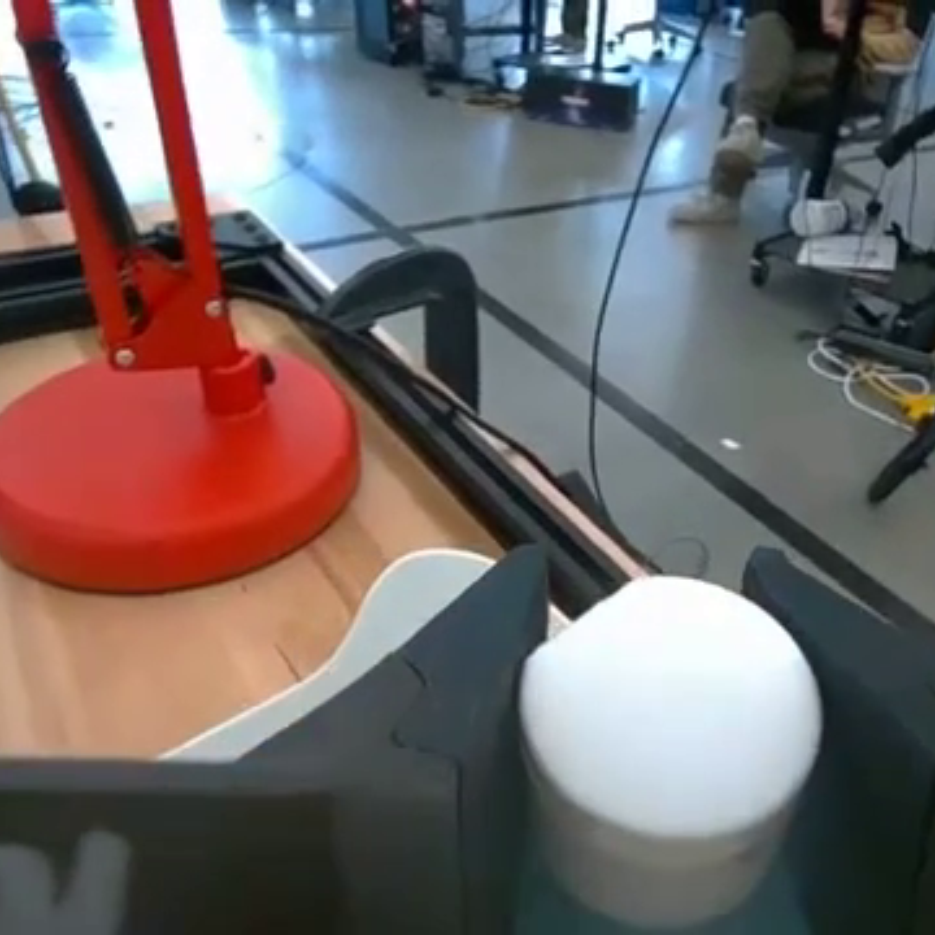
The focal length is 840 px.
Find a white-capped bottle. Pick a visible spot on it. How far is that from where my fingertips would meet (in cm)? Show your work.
Where the fingertips would meet: pixel (653, 616), depth ≈ 10.9 cm
White-capped bottle: pixel (671, 715), depth ≈ 7.6 cm
Ahead = object depth - fingertip depth = 7.6 - 10.9 = -3.3 cm
Right of the fingertips ≈ -0.1 cm
Down from the fingertips ≈ 0.4 cm
Distance = √(ahead² + right² + down²) = √((-3.3)² + (-0.1)² + 0.4²) = 3.3 cm
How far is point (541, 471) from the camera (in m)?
0.368
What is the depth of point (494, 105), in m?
4.212
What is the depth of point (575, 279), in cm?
263.4
